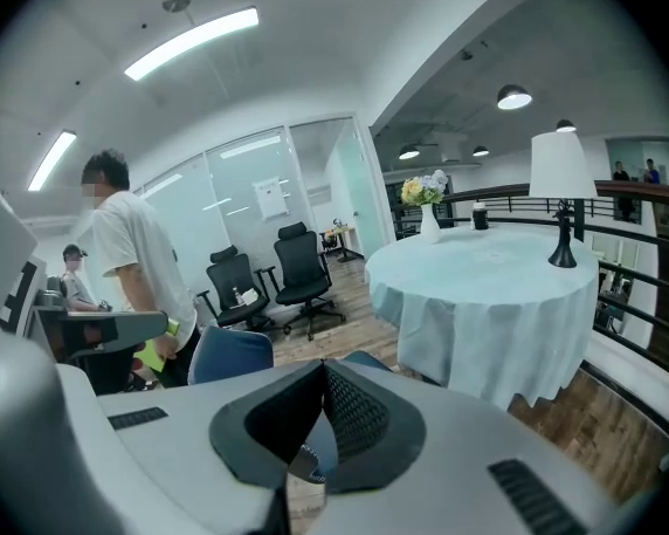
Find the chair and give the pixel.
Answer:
[232, 356]

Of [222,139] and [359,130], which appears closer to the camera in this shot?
[222,139]

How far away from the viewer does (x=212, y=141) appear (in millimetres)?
1725

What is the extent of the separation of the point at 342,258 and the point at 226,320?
3.351 m

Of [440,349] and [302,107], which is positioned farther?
[302,107]

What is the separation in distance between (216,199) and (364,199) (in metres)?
2.093

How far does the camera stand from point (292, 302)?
1.527 metres

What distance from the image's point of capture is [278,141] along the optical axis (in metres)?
1.934

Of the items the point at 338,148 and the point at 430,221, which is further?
the point at 338,148

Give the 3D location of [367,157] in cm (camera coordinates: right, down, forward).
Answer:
(46.4, -150.2, 218.5)

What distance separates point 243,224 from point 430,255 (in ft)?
6.816

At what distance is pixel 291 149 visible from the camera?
196.4 centimetres

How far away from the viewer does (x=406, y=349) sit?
1.655ft

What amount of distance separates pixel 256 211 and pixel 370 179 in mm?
1566

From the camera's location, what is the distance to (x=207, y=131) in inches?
66.07

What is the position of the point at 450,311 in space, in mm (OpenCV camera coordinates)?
(280, 105, 377)

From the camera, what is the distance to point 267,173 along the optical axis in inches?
77.86

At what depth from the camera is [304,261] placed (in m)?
1.973
